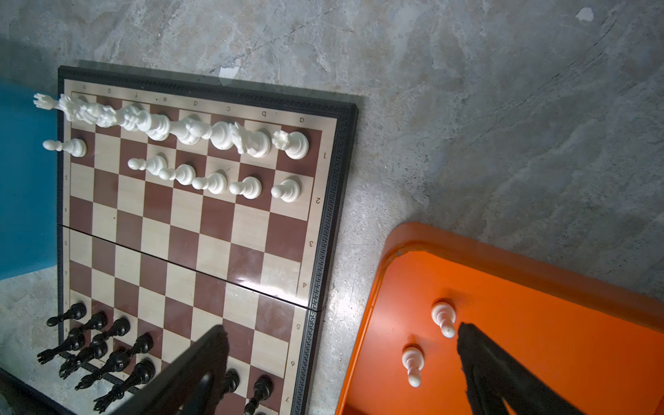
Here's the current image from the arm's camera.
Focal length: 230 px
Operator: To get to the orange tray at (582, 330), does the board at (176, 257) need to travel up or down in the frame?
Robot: down
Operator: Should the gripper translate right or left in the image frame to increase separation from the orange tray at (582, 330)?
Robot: left
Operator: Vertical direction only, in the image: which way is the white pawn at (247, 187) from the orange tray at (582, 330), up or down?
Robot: up
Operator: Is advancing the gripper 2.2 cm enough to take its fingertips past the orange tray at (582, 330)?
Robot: no
